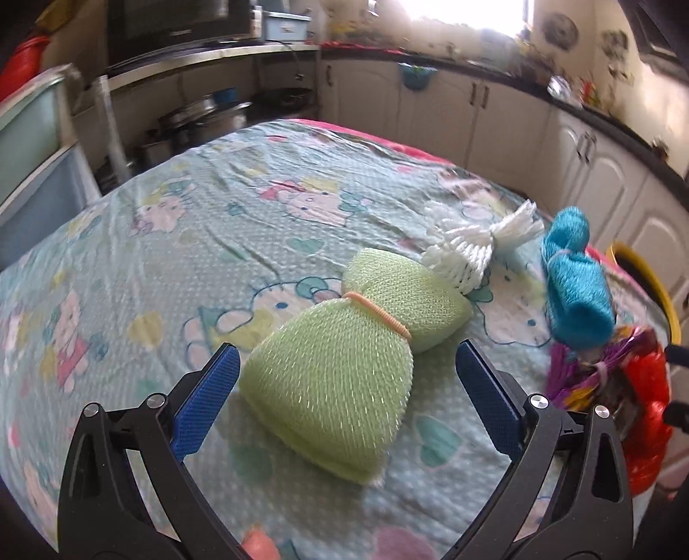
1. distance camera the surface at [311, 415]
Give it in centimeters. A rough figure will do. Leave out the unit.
10
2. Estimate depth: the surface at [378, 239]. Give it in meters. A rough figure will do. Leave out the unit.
0.22
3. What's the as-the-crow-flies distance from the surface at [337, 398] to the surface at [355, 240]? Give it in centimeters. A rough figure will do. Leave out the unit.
14
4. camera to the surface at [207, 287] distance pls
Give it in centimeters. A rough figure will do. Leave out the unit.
18
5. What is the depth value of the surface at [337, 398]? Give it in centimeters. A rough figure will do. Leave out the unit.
10
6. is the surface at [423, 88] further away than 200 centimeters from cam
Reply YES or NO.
NO
